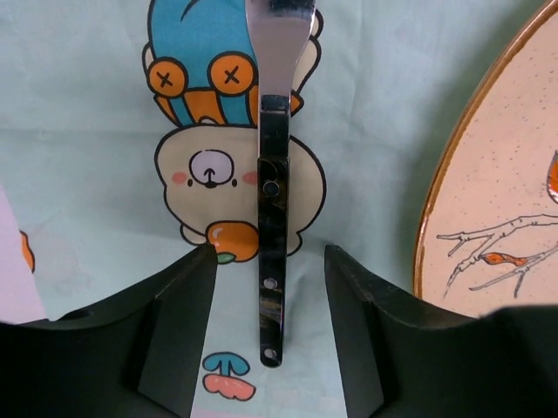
[INFO] black-handled fork in view: YES
[INFO] sensor-to-spot at pixel (x=28, y=57) distance (cm): 13.2
[INFO] the spot at pixel (x=336, y=101) depth (cm): 12.3
